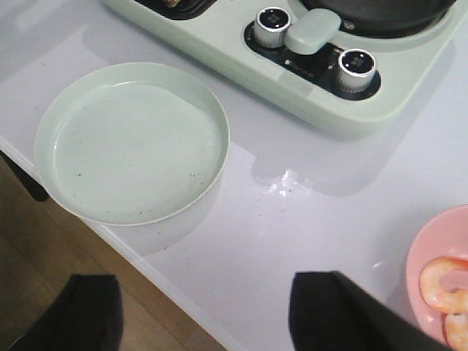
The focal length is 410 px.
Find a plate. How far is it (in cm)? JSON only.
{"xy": [133, 140], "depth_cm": 41.1}
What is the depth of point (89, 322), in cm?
8.9
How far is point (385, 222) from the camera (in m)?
0.371
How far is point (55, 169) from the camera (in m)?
0.399
